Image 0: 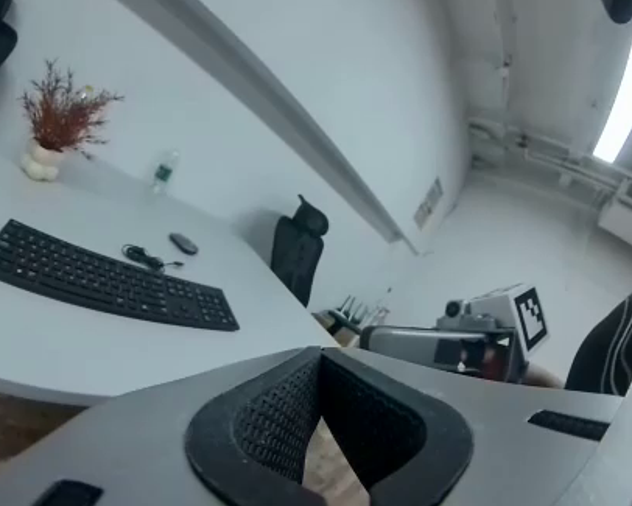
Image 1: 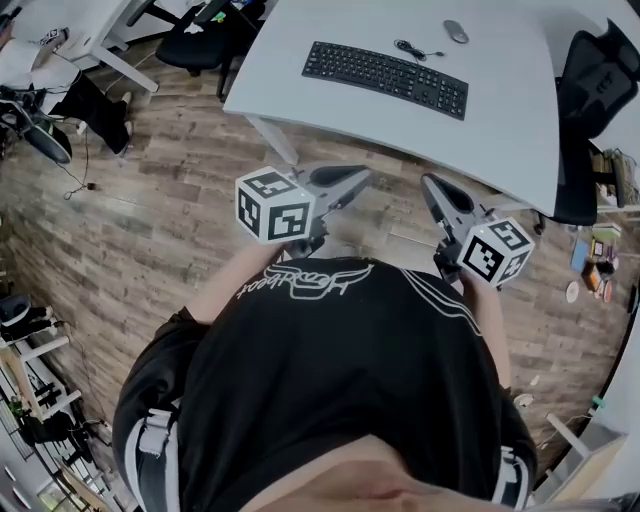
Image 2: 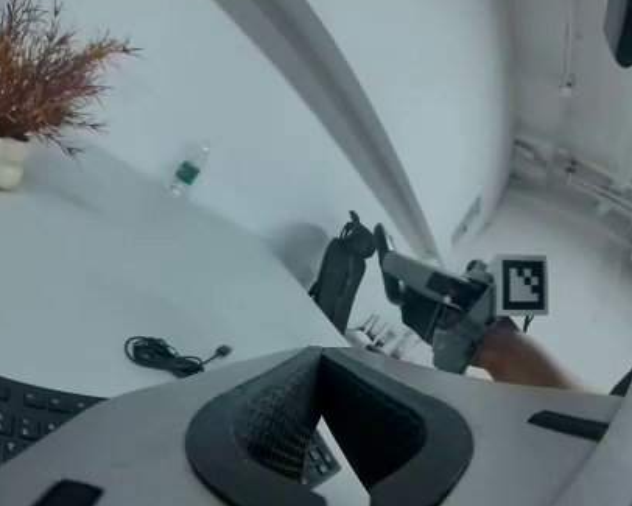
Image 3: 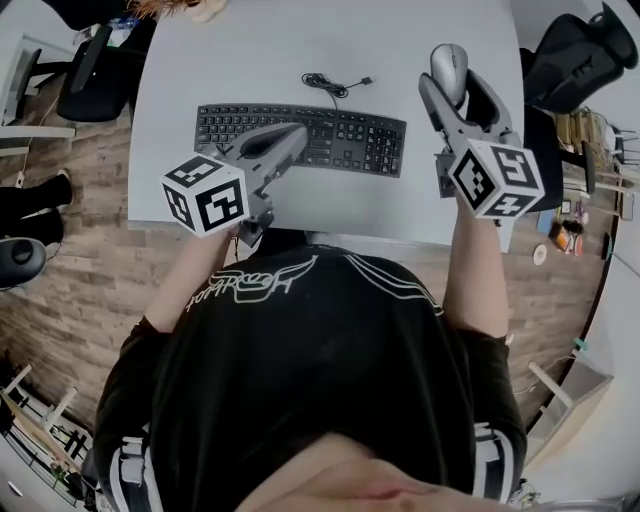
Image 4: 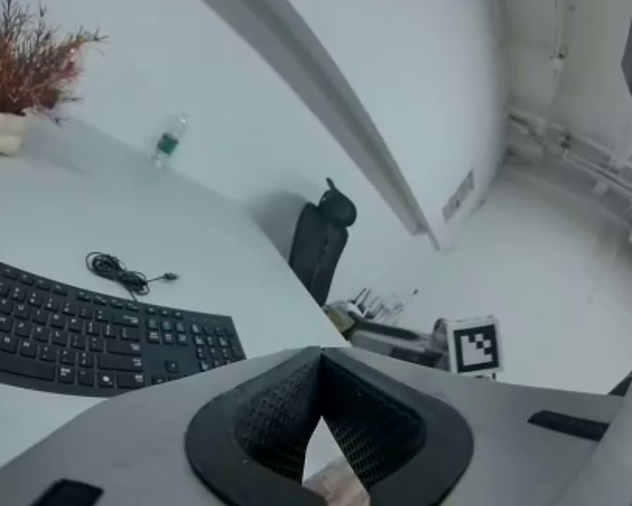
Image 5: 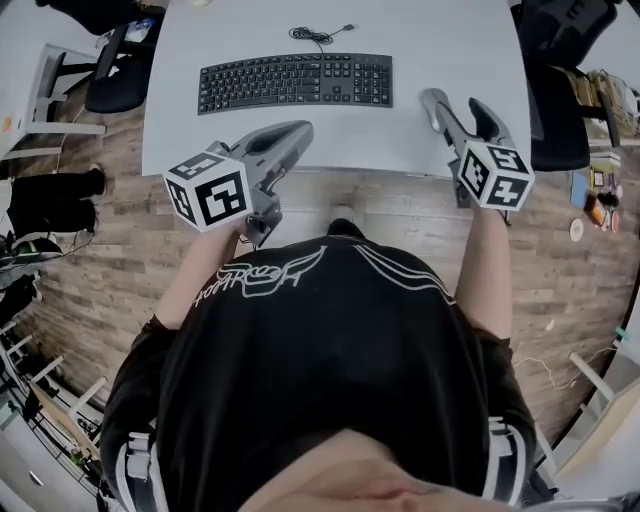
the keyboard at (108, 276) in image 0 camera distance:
31 cm.
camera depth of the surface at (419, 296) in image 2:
27 cm.
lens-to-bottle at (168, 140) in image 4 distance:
69 cm.
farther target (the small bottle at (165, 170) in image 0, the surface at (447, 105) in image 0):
The surface at (447, 105) in image 0.
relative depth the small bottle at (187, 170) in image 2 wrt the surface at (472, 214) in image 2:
-150 cm.
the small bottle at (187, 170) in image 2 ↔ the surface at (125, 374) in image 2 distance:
66 cm.
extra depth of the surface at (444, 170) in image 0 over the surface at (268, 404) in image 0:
226 cm.
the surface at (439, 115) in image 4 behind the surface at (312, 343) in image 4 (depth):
75 cm.
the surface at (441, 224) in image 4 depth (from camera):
227 cm.
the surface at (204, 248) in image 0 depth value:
73 cm.
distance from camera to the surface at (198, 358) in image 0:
33 cm.
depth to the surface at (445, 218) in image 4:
225 cm.
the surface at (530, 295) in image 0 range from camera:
19 cm.
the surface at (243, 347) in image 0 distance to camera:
43 cm.
